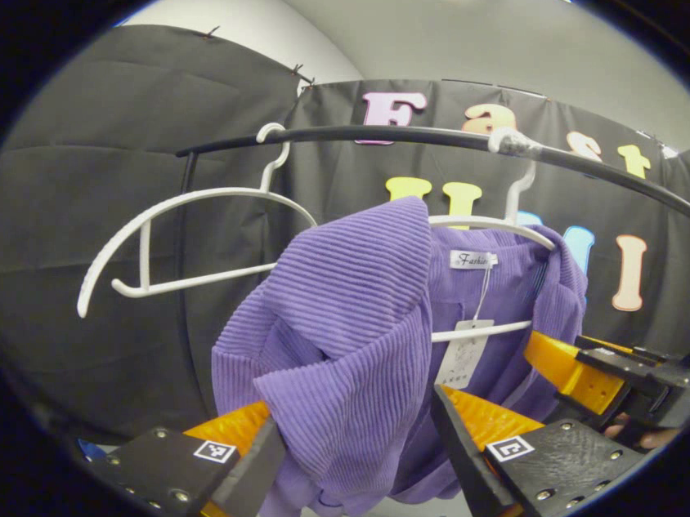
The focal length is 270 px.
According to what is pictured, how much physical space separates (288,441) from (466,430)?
0.282 feet

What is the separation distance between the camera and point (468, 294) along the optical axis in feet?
0.68

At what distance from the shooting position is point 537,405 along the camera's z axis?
0.627 ft

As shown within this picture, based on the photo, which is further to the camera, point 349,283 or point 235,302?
point 235,302

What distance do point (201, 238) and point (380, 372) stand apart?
3.124 feet

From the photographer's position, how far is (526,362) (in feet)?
0.65

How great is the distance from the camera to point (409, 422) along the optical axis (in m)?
0.15

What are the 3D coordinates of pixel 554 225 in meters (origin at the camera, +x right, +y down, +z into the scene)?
(0.730, -0.139, 0.689)

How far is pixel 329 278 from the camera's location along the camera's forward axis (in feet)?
0.41

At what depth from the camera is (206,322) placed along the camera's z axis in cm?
93.2

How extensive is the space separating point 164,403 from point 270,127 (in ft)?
3.94

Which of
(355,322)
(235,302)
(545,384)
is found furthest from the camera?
(235,302)

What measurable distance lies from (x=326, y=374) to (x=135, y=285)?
2.922 ft

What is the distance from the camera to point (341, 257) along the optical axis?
126 mm

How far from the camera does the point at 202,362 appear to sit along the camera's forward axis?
91.7cm

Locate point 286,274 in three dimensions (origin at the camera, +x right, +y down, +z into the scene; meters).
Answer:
(-0.029, 0.009, 0.124)

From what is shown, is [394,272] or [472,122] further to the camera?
[472,122]
